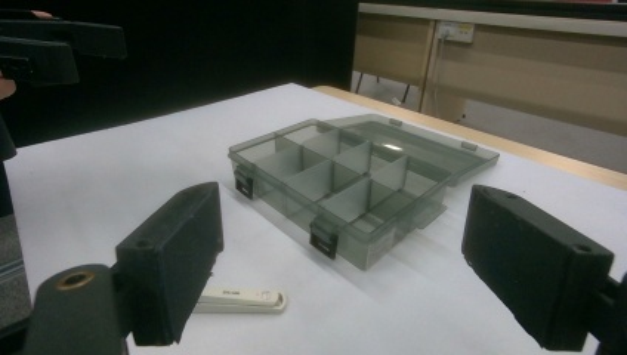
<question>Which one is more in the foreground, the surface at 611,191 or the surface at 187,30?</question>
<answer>surface at 611,191</answer>
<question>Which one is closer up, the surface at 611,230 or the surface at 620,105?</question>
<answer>surface at 611,230</answer>
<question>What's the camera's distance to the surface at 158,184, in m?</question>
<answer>0.364</answer>
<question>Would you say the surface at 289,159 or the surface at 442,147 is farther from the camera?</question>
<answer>surface at 442,147</answer>
